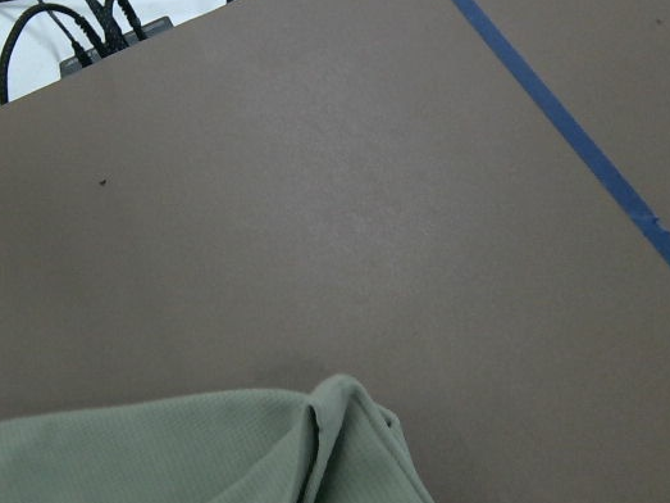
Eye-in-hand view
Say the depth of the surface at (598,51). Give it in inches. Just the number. 11.9
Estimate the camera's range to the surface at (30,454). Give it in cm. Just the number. 24.6
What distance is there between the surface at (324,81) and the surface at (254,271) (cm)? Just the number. 11.2
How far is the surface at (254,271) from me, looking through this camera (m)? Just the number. 0.271
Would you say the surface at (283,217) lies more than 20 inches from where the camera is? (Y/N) N
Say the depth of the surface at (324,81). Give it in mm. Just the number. 311
